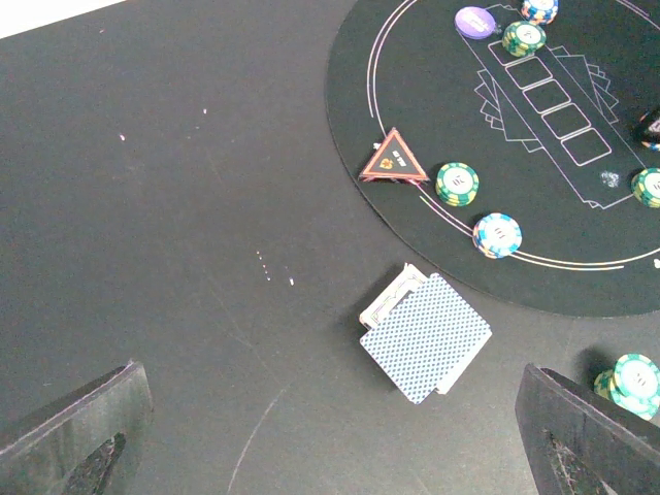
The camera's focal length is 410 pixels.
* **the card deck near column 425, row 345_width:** 3.4 inches
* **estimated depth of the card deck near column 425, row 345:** 12.2 inches
